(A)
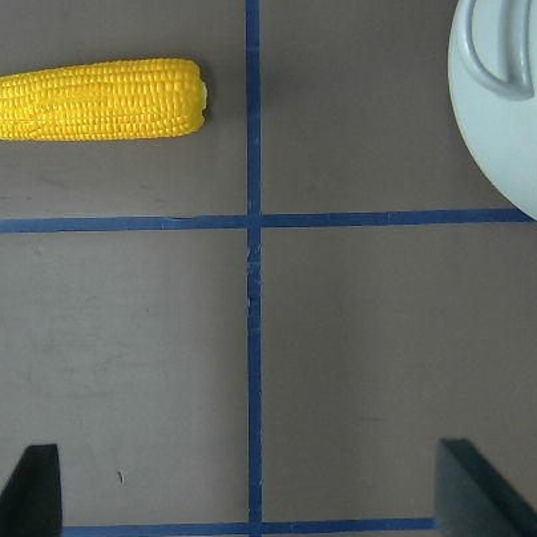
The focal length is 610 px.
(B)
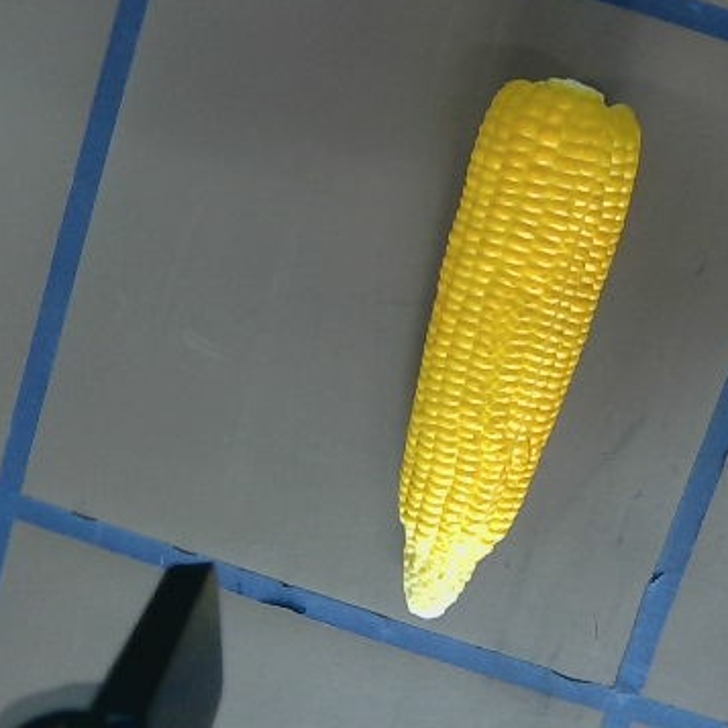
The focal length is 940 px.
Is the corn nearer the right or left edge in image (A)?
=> Left
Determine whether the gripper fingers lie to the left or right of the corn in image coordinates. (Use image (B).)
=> Left
